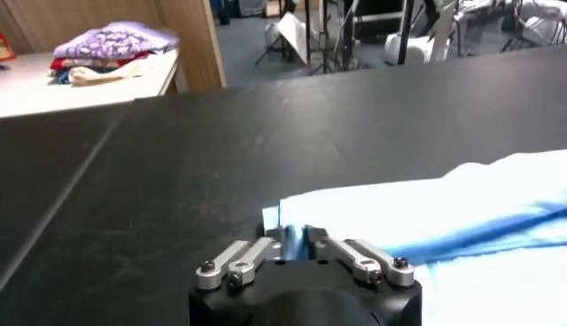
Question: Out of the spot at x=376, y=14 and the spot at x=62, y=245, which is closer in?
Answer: the spot at x=62, y=245

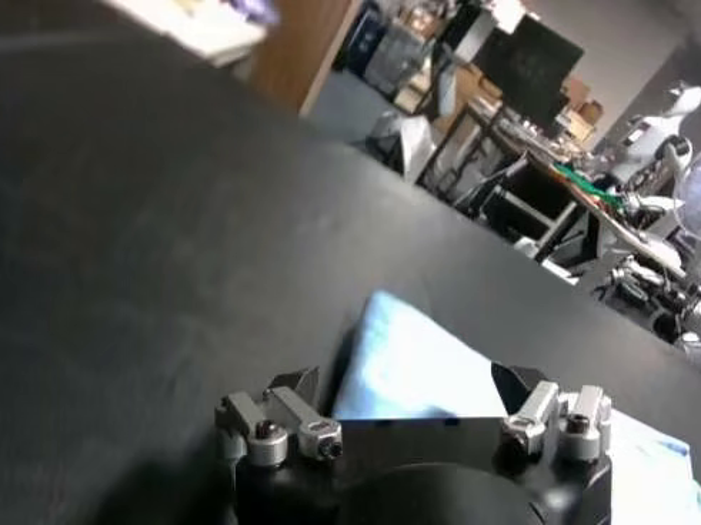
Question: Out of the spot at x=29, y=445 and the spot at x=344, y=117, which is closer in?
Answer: the spot at x=29, y=445

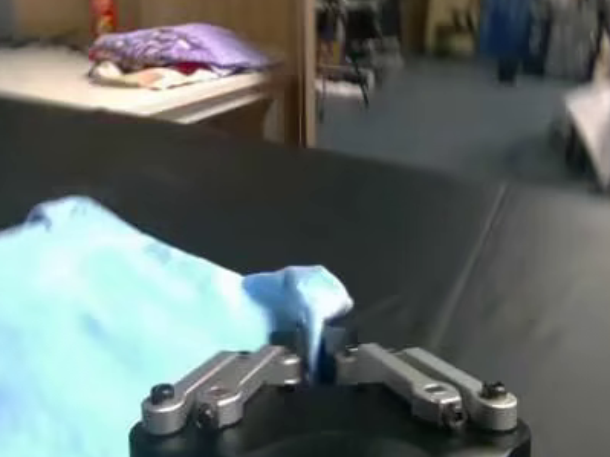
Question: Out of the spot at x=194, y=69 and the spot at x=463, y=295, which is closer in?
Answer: the spot at x=463, y=295

